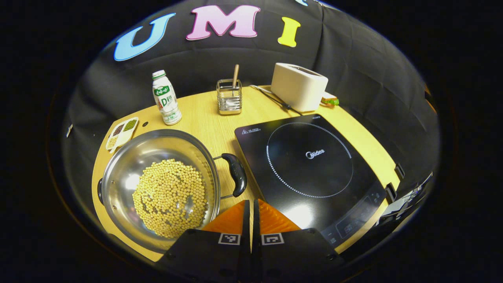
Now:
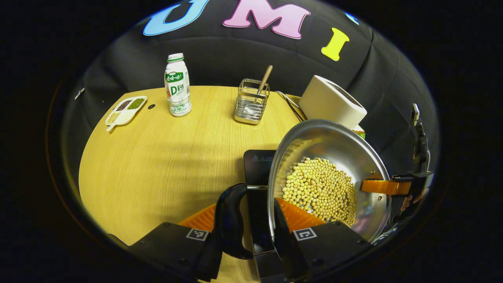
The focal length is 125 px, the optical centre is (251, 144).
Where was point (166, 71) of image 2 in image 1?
[154, 87]
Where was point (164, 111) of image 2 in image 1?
[158, 124]
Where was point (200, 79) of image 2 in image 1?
[180, 92]
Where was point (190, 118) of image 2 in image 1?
[182, 123]
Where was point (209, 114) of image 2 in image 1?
[198, 116]
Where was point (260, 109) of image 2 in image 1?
[238, 99]
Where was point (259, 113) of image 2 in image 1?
[239, 103]
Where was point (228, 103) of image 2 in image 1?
[211, 104]
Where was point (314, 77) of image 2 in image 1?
[276, 64]
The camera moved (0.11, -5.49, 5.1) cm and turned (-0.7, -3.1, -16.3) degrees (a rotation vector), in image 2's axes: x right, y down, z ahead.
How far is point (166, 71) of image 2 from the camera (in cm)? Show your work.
Same point in image 1: (154, 87)
Lens distortion: too large to triangulate
Depth ≈ 19.1 cm
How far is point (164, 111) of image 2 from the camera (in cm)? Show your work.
Same point in image 1: (158, 124)
Lens distortion: too large to triangulate
Depth ≈ 31.0 cm
